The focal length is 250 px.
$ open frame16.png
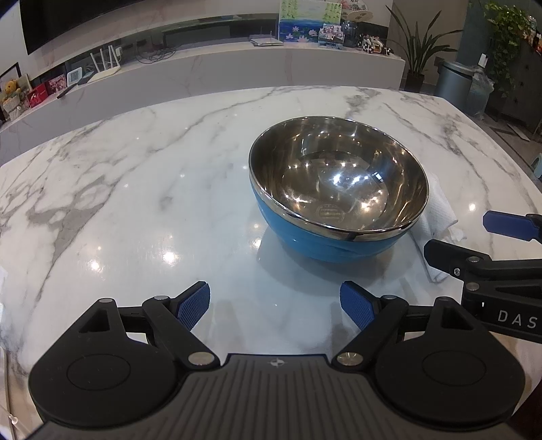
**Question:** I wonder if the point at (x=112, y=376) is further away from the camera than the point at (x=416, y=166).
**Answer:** No.

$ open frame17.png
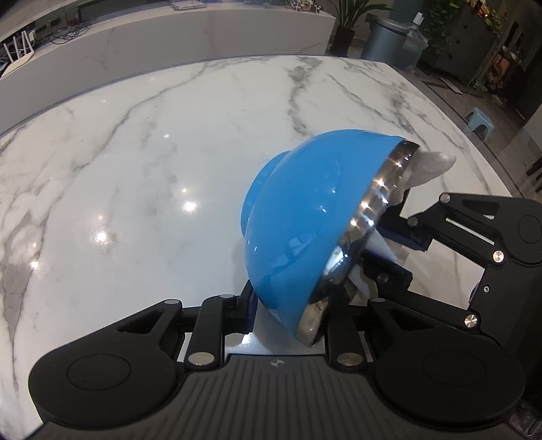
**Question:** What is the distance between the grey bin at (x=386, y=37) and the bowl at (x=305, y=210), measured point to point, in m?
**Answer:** About 1.829 metres.

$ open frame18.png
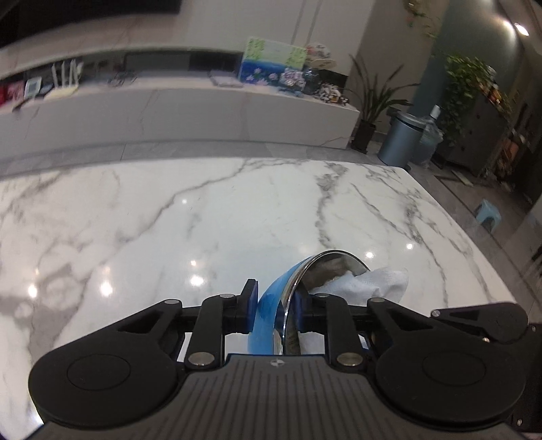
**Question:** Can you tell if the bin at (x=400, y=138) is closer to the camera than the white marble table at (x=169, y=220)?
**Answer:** No.

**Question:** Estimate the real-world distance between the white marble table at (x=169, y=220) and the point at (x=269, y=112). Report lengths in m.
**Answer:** About 1.203 metres.

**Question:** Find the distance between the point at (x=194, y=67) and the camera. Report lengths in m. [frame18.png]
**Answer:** About 1.259 metres.

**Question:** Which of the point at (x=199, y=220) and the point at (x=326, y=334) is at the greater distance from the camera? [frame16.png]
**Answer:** The point at (x=199, y=220).

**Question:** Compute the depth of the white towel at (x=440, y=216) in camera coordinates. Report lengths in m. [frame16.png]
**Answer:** About 0.179 metres.

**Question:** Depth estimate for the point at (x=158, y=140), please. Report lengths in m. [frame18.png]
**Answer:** About 1.203 metres.

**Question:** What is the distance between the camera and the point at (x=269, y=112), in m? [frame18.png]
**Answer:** About 1.322 metres.

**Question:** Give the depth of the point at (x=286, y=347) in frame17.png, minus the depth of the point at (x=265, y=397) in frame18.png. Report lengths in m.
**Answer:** 0.121 metres.

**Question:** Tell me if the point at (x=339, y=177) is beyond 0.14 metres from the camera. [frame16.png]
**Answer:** Yes.

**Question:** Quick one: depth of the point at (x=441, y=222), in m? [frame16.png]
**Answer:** About 0.177 metres.

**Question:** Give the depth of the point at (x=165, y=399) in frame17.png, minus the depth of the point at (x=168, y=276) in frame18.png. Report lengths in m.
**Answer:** -0.201 metres.

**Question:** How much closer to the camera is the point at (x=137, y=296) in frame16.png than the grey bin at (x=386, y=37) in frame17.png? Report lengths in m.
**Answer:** 1.036 metres.

